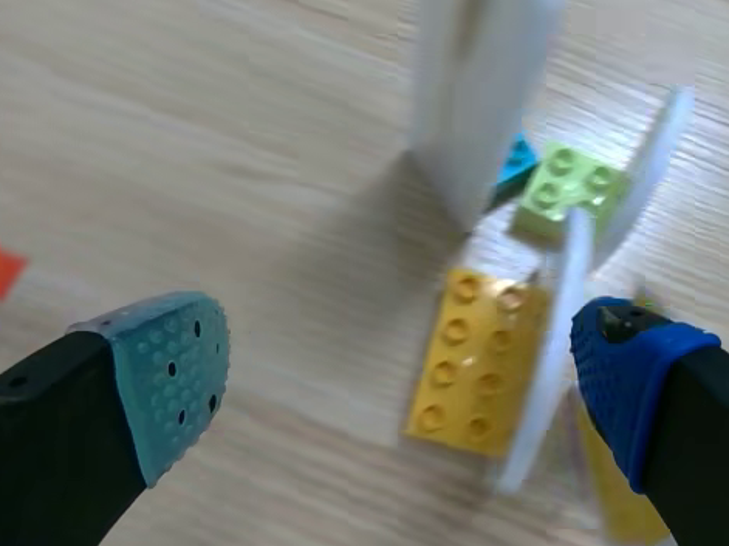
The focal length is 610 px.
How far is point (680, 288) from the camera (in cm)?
25.9
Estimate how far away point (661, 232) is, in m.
0.264
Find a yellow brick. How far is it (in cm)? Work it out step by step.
Location: (471, 361)
Endpoints: (454, 447), (503, 276)
Apparent span = sqrt((503 - 454)^2 + (447 - 276)^2) = 178 px
True span ≈ 6.8 cm
Depth = focal length * true span / apparent span = 610 * 6.8 / 178 = 23.3 cm
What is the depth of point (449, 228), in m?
0.257
